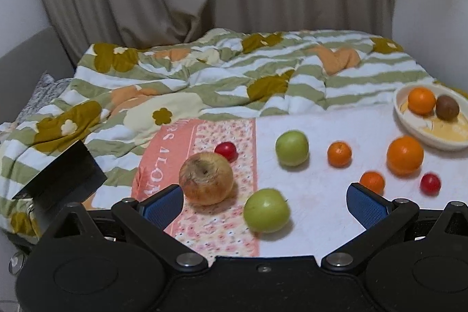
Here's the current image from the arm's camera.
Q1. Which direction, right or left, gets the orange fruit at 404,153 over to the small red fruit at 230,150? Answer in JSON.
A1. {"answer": "left"}

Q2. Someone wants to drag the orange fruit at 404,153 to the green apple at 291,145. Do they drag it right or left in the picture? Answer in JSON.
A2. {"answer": "left"}

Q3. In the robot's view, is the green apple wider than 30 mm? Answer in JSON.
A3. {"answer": true}

